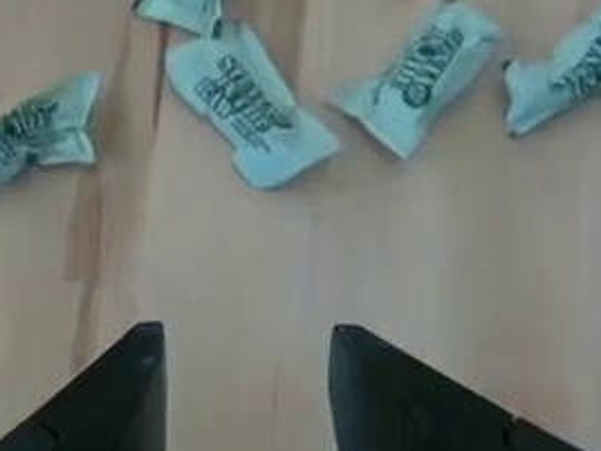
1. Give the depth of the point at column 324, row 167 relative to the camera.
0.231 meters.
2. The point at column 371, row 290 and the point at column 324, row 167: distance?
0.041 meters.
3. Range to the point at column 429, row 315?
0.224 meters.
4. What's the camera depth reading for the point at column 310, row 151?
0.218 meters.
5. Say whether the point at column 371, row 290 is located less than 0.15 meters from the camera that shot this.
No.
